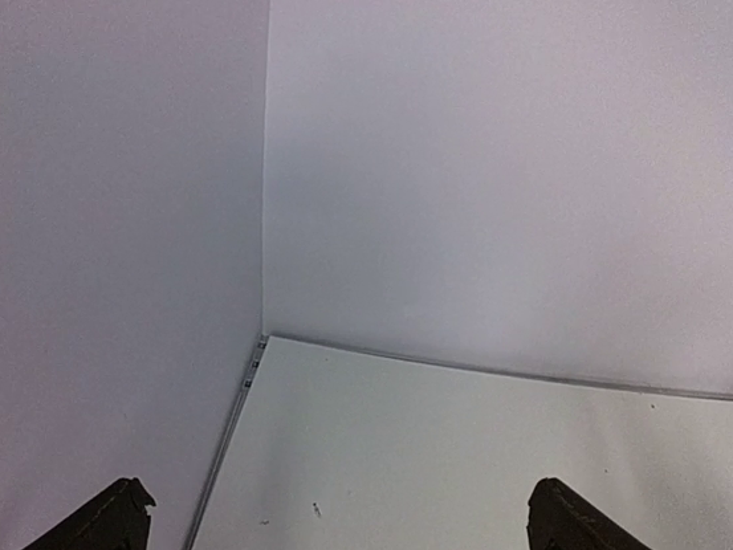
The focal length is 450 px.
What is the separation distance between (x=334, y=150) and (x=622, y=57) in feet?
0.881

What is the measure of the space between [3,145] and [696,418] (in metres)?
0.693

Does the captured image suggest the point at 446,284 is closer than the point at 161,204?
No

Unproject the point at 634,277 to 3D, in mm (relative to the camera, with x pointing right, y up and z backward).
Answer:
(292, -2, -434)

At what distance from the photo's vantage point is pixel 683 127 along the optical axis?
1.102 feet

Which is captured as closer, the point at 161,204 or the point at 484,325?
the point at 161,204

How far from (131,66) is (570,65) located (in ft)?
1.077

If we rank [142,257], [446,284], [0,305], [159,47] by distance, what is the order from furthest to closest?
[446,284] → [142,257] → [159,47] → [0,305]

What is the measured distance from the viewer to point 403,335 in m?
0.509

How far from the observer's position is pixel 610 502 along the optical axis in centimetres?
37.1

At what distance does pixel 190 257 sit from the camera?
257mm

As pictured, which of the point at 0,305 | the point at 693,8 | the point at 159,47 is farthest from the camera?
the point at 693,8

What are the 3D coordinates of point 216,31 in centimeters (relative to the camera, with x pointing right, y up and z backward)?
(-8.5, 14.2, -22.6)

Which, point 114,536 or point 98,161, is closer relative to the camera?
point 114,536

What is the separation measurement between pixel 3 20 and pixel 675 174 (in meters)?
0.489

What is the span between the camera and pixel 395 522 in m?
0.343

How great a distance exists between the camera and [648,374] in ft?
1.689

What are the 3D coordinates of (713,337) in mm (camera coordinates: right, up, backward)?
(458, -80, -470)

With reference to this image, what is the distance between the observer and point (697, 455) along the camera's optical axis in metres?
0.420

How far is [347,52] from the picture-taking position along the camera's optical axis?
1.104ft

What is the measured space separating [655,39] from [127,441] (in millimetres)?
478

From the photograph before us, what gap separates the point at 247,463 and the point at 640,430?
1.445 feet

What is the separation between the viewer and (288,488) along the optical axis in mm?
356
